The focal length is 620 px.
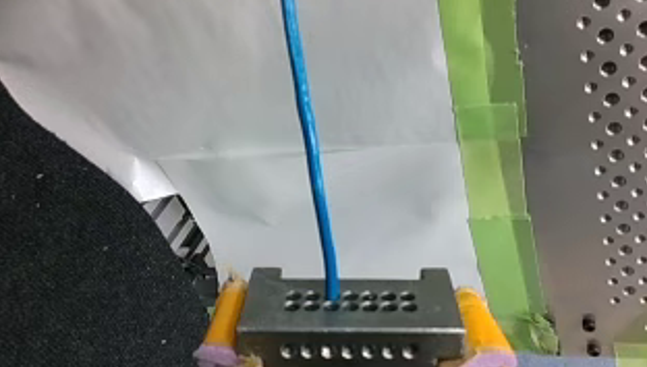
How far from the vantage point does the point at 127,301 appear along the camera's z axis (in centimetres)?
53.0

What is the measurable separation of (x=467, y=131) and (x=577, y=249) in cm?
12.3

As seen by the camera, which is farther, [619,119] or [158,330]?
[158,330]

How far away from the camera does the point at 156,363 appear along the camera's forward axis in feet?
1.818

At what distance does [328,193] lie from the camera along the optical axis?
0.484m

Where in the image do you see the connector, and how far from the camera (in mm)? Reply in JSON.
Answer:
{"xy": [351, 312], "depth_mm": 117}

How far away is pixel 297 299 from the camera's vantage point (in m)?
0.122

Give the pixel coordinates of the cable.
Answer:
[310, 123]

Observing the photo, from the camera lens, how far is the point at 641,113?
362 millimetres

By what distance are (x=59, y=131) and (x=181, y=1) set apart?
0.190 m

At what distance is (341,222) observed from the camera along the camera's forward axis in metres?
0.498

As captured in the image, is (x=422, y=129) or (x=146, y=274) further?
(x=146, y=274)

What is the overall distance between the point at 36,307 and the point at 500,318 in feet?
1.180

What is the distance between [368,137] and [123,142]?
225 millimetres

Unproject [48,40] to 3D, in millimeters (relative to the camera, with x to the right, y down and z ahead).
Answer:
(-203, -106, 477)

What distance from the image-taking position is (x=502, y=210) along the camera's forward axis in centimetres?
43.5

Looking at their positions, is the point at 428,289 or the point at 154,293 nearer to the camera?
the point at 428,289

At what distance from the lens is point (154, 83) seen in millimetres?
483

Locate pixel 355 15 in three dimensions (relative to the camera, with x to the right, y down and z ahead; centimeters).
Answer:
(2.0, -10.2, 38.5)
